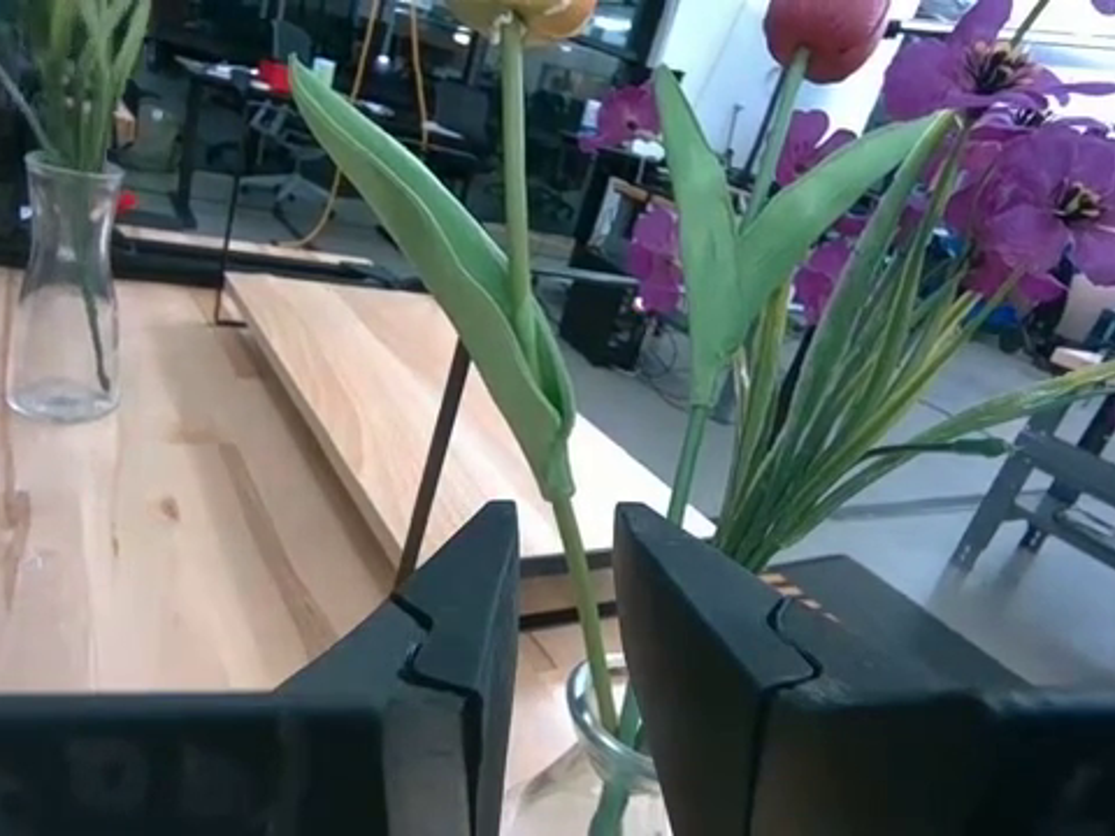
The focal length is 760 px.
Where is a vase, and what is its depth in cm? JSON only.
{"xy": [63, 316], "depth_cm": 41.1}
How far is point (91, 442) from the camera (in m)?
0.422
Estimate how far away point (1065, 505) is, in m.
2.491
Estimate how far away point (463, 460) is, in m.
0.431
